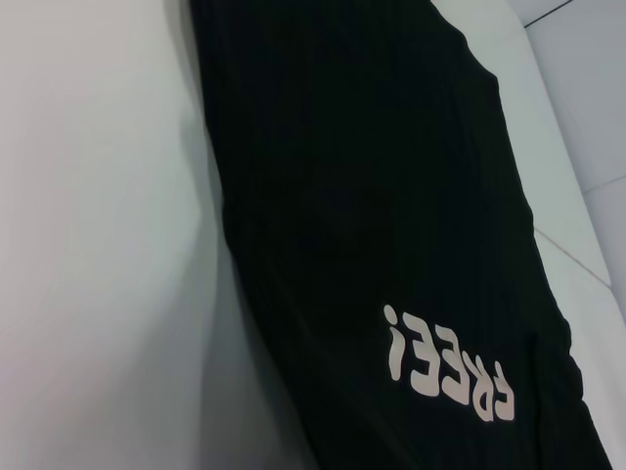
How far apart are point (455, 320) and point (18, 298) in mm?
322

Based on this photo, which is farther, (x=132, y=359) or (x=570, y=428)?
(x=570, y=428)

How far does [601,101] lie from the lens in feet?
3.378

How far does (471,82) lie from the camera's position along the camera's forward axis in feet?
2.310

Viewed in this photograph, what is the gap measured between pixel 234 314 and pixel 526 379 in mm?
328

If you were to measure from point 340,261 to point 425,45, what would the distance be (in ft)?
1.193

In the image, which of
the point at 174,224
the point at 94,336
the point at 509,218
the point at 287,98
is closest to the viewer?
the point at 94,336

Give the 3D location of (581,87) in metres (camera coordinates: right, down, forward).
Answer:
(0.484, -0.266, 1.059)

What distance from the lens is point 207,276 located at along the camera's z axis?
0.873 ft

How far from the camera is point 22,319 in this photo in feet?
0.636

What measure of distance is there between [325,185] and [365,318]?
0.278 feet

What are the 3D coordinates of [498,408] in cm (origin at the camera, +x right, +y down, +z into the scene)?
(14.0, 12.4, 44.0)

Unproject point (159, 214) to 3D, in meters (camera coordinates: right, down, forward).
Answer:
(-0.063, -0.010, 0.258)

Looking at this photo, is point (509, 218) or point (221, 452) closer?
point (221, 452)

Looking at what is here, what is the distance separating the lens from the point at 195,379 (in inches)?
9.42

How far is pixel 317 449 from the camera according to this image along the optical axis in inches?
10.79

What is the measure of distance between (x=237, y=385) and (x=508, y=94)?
2.403ft

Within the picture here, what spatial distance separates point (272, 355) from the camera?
10.85 inches

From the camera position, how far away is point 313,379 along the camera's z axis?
275 millimetres

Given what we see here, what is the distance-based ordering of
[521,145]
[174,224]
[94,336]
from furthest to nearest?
[521,145] → [174,224] → [94,336]

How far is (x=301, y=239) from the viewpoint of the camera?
324mm

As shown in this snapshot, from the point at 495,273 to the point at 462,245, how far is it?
2.26 inches

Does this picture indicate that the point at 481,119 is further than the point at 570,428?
Yes
